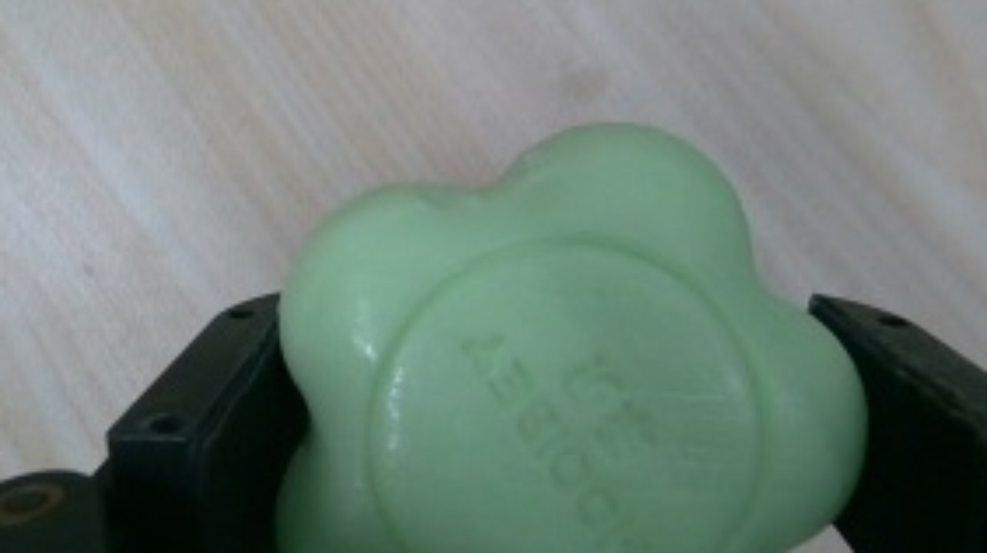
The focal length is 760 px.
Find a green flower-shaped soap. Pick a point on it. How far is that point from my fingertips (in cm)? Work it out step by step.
Where the fingertips would meet: at (538, 327), depth ≈ 11.2 cm
Green flower-shaped soap: at (589, 414), depth ≈ 7.0 cm
Forward = object depth − fingertip depth = 7.0 − 11.2 = -4.2 cm
Right of the fingertips ≈ 0.1 cm
Down from the fingertips ≈ 0.6 cm
Total distance = √(forward² + right² + down²) = √((-4.2)² + 0.1² + 0.6²) = 4.2 cm
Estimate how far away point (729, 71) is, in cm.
14.3
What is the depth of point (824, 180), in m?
0.143
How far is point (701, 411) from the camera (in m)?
0.071
